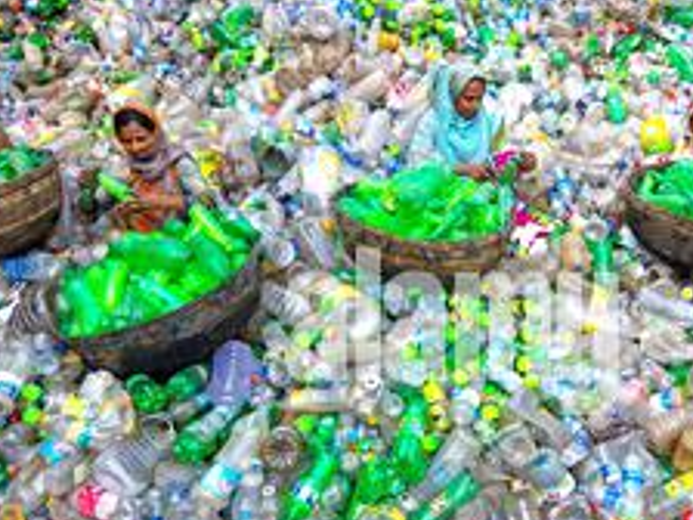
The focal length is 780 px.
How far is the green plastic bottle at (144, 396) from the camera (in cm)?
317.0
